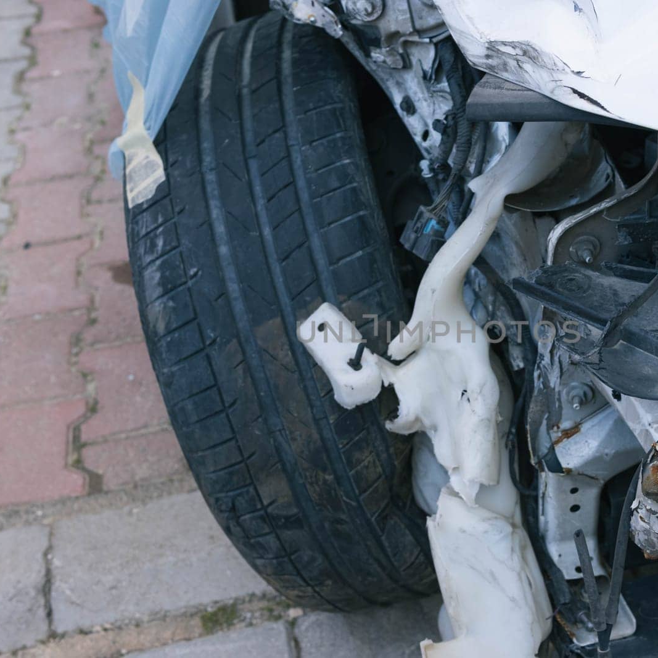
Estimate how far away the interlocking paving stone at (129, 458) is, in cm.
238.5
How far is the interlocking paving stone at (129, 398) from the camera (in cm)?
256.1
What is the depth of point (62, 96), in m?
3.842
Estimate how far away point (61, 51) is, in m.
4.141
